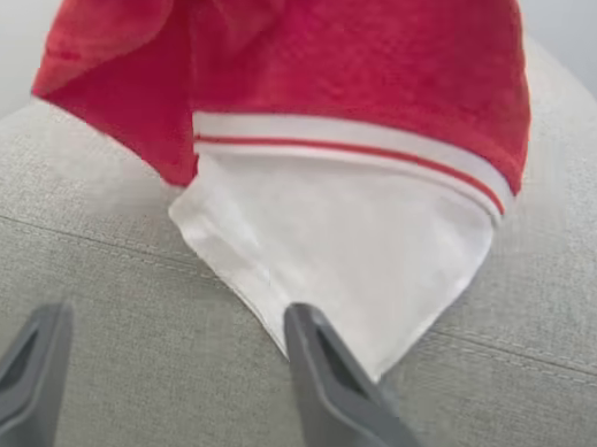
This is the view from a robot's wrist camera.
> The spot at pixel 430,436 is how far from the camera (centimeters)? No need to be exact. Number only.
27
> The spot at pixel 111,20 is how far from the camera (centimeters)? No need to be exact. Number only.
19
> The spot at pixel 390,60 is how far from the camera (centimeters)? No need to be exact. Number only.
25
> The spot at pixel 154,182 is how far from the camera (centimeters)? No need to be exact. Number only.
33
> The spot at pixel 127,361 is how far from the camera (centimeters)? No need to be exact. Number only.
29
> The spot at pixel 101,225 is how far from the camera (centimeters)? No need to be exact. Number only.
30
